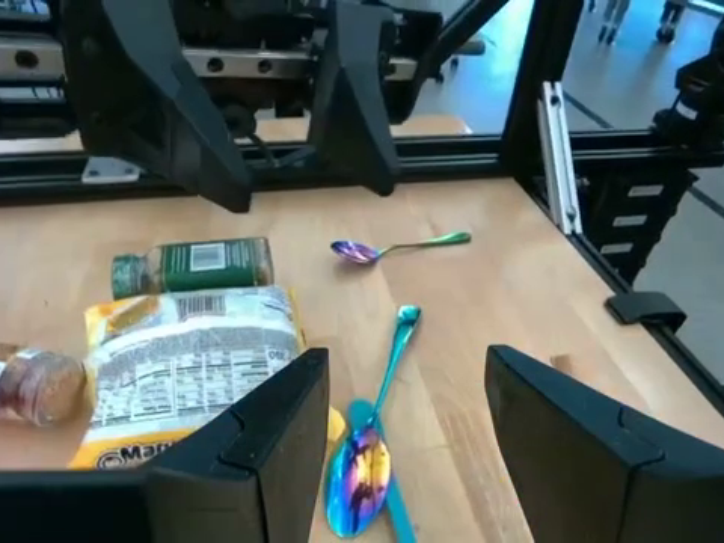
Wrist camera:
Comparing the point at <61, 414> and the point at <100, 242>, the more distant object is the point at <100, 242>.
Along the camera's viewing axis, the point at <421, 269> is 16.2 in out.
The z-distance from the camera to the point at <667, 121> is 23.5 in.
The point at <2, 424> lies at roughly 11.0 in from the camera.
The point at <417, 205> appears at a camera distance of 19.3 in.
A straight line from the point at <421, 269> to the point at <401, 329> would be 3.0 in long.
